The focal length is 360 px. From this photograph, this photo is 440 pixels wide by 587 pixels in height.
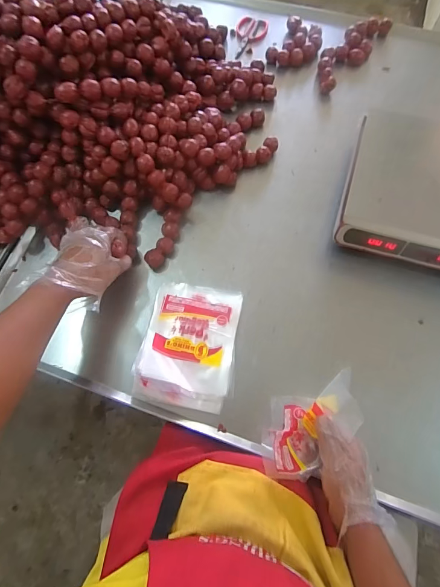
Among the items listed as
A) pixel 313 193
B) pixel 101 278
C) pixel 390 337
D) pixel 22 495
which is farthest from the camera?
pixel 22 495

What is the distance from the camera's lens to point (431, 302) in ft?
2.23

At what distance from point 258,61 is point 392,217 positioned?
51.1 cm

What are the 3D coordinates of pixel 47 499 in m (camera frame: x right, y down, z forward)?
(-0.597, 0.712, 1.245)

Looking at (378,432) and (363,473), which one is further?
(378,432)

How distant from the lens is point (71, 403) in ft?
4.32

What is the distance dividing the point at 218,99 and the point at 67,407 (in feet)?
3.73

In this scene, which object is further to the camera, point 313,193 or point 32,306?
point 313,193

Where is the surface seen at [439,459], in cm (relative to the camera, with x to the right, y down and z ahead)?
(36.5, 27.7, 61.8)

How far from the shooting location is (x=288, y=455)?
21.38 inches

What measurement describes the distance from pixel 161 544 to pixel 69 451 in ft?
3.37

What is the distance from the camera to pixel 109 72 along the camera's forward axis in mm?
693

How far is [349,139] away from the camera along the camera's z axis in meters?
0.80

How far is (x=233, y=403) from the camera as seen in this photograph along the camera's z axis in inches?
24.95

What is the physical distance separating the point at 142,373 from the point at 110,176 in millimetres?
382

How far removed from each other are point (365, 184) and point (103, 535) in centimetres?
72.2

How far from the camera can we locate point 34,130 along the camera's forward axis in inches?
27.92

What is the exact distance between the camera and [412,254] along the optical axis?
0.68 m

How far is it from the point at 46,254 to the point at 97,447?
0.86m

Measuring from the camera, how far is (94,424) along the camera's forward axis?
1.32 metres

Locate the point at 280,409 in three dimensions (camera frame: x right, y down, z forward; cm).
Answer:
(9.0, 17.1, 54.1)

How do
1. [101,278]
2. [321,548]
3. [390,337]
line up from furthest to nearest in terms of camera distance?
1. [390,337]
2. [101,278]
3. [321,548]

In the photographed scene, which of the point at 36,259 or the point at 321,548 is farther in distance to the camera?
the point at 36,259
